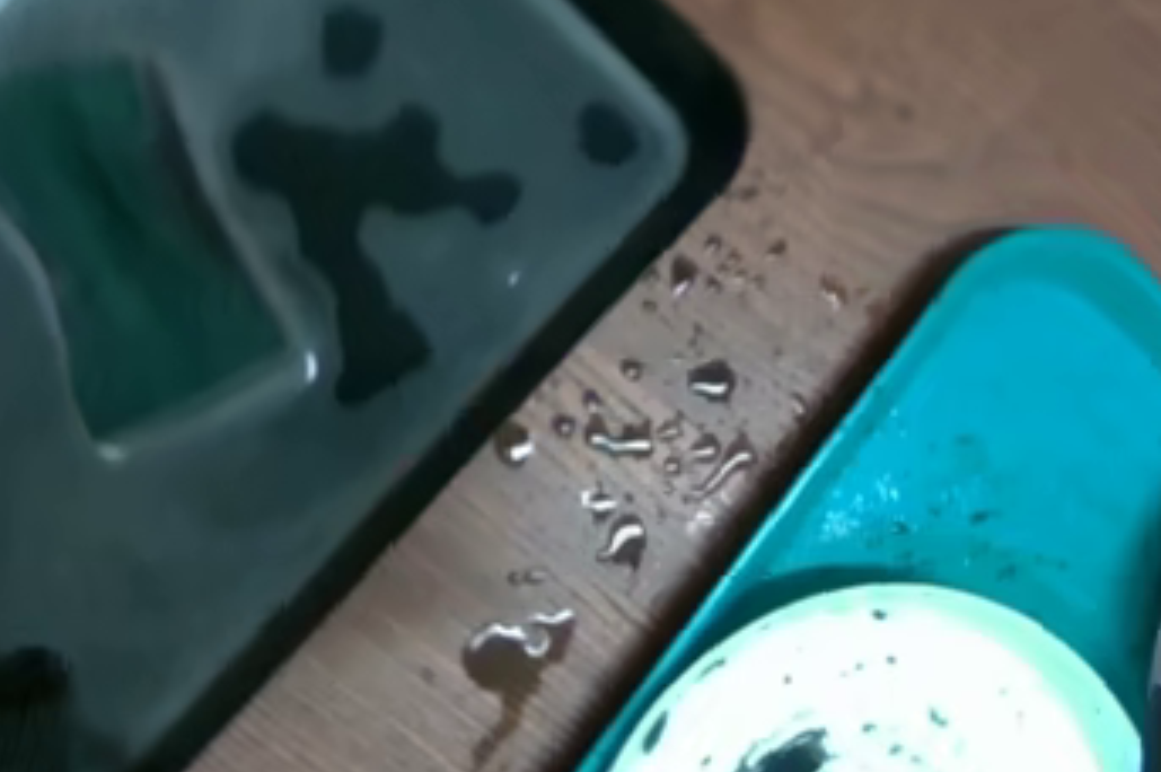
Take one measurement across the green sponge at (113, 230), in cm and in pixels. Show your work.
Actual span ≈ 9.7 cm
Edges: (41, 72), (192, 401)
Span in pixels = √((192 − 41)² + (401 − 72)²) = 362 px
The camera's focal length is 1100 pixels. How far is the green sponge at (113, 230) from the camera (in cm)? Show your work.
Distance from the camera = focal length × actual span / span in pixels = 1100 × 9.7 / 362 = 29.5 cm
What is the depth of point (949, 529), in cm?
34.6
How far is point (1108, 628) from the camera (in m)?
0.355
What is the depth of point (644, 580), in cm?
32.8
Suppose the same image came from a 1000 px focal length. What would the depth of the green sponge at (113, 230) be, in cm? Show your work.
Distance from the camera = focal length × actual span / span in pixels = 1000 × 9.7 / 362 = 26.8 cm
